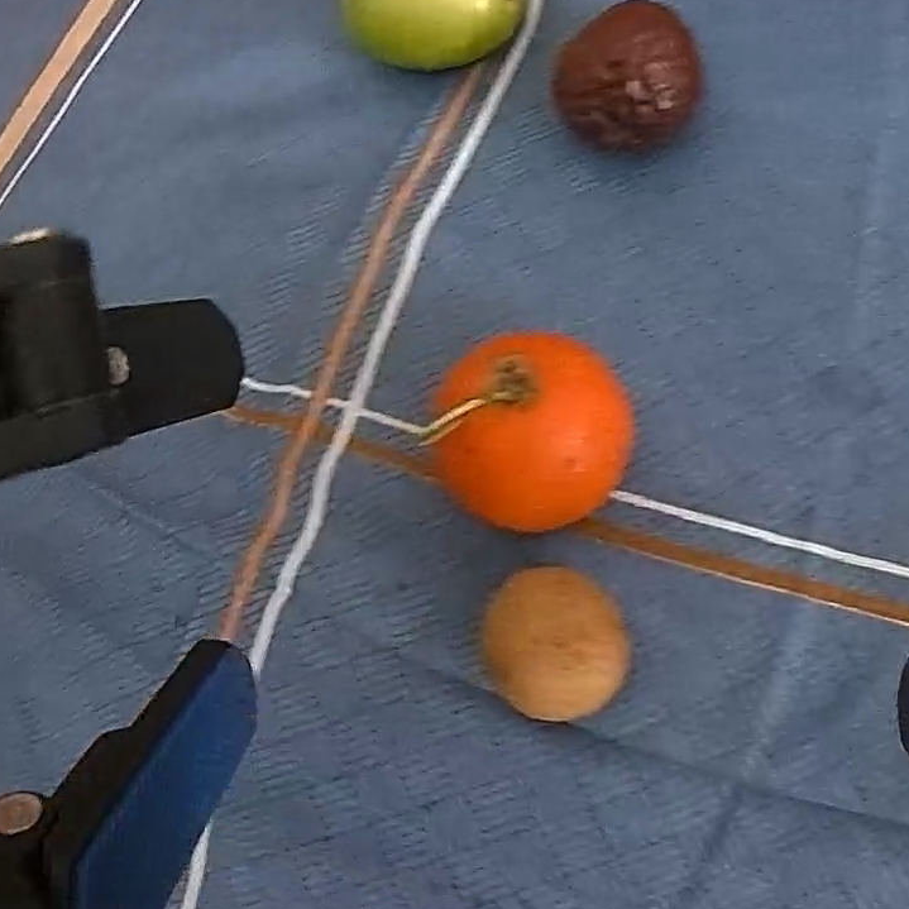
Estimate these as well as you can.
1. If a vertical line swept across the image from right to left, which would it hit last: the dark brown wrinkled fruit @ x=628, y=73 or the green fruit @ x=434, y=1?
the green fruit
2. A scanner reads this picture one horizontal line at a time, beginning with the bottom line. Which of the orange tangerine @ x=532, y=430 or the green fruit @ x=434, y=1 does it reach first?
the orange tangerine
